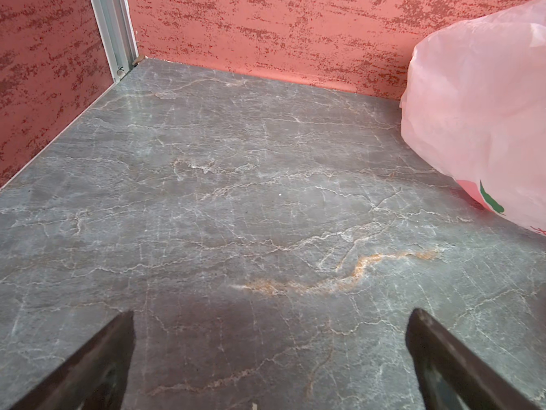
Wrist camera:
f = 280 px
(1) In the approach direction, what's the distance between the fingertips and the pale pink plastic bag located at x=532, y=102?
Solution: Close to 0.131 m.
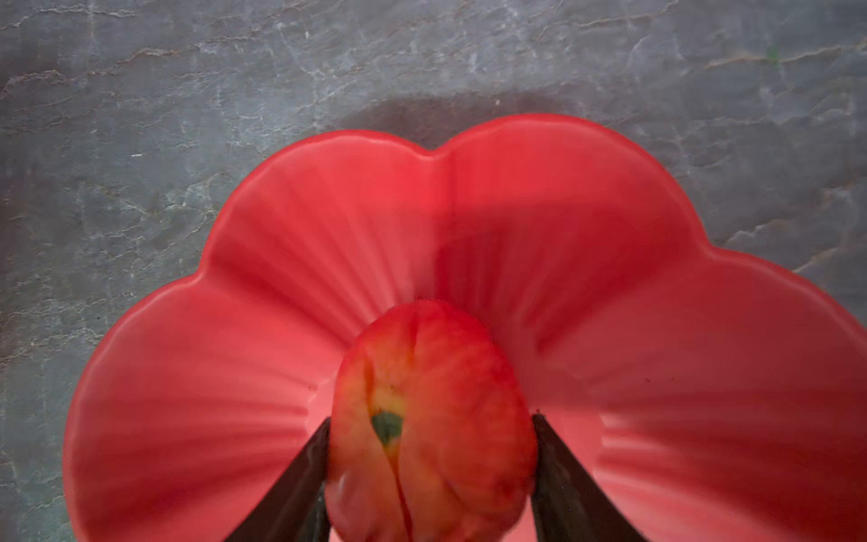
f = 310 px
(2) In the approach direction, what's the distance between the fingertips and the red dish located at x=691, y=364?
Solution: Close to 0.019 m.
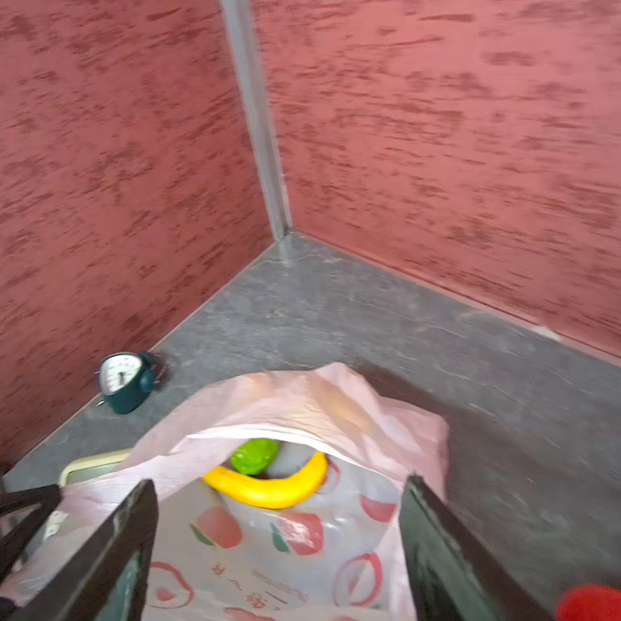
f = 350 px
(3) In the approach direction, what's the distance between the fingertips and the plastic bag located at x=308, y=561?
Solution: Close to 0.175 m.
